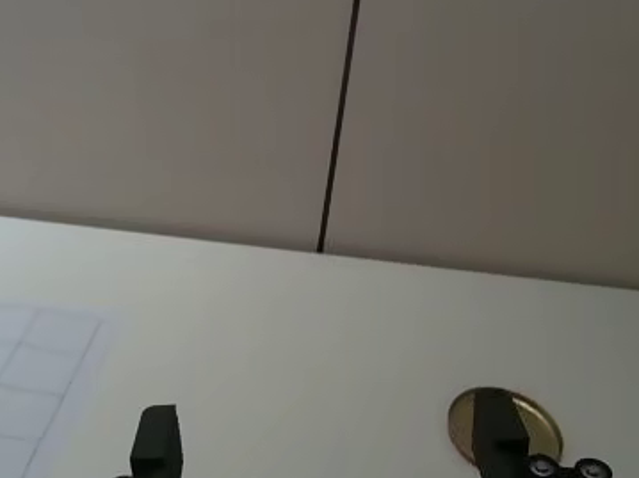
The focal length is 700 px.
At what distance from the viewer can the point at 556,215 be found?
0.511 metres

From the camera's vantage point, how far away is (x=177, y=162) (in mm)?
495

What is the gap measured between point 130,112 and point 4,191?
0.121 metres

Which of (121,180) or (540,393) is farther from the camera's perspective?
(121,180)

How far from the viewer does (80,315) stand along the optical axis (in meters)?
0.434

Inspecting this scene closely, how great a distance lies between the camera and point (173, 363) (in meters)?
0.415

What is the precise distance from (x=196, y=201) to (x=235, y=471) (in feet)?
0.708

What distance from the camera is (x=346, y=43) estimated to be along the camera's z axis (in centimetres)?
44.5

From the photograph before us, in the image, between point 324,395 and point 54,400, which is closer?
point 54,400

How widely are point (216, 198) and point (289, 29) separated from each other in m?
0.136

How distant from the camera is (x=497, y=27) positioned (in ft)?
1.432

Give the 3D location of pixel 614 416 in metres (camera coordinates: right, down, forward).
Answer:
(0.182, 0.110, 0.434)

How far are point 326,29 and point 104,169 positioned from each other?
0.189 m

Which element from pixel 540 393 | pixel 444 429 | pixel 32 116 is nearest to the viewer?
pixel 444 429

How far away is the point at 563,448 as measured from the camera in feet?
1.318

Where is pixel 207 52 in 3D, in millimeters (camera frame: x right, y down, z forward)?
(-72, -121, 451)

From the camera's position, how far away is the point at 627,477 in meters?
0.398
